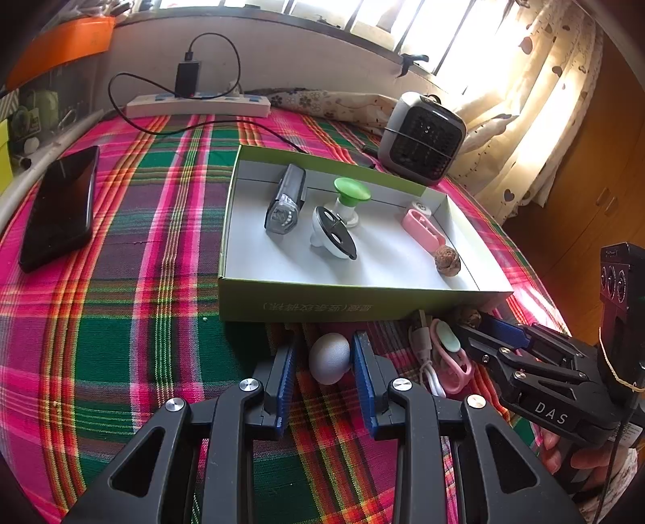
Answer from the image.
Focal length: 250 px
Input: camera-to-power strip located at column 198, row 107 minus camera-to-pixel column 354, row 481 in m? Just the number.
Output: 0.207
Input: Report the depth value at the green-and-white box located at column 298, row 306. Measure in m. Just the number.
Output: 0.122
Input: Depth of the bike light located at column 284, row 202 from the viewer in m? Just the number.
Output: 0.157
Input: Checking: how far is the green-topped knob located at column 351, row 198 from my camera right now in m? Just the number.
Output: 0.185
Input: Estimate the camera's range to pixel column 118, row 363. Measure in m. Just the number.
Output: 0.086
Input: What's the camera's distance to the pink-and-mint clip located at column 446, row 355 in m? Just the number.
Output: 0.132
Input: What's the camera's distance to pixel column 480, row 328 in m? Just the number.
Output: 0.171
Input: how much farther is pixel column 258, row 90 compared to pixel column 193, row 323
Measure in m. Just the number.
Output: 0.284
